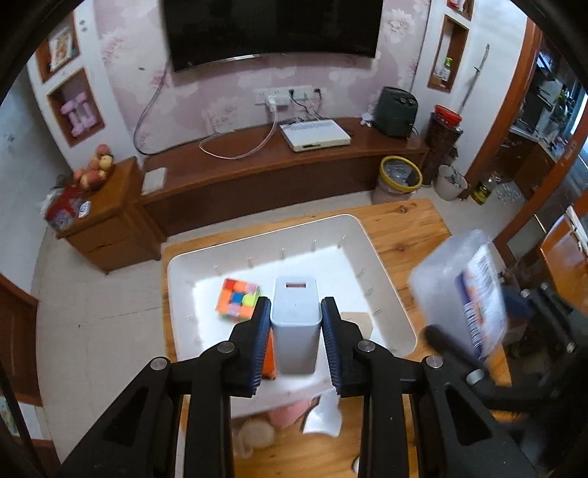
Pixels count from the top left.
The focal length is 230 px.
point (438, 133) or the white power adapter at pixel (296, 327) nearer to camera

The white power adapter at pixel (296, 327).

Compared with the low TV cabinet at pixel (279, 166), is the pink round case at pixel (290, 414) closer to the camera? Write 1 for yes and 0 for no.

1

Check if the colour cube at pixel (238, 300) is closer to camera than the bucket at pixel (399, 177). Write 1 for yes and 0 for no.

1

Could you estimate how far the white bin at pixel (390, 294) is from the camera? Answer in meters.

0.309 m.

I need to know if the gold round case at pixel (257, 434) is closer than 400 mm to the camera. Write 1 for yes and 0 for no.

1

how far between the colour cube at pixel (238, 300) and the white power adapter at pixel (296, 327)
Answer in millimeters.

227 mm.

